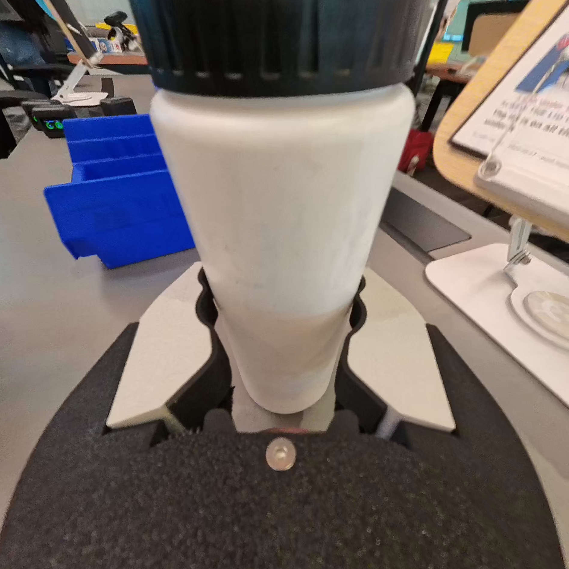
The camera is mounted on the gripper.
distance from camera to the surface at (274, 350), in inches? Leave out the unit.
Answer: 4.1
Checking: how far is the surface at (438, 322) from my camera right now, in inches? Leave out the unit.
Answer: 9.7
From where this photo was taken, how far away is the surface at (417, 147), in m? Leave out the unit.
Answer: 2.055
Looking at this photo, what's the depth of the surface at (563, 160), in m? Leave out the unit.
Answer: 0.160
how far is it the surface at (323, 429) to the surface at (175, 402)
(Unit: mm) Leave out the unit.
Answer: 148
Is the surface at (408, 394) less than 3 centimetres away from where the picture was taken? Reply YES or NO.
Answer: NO
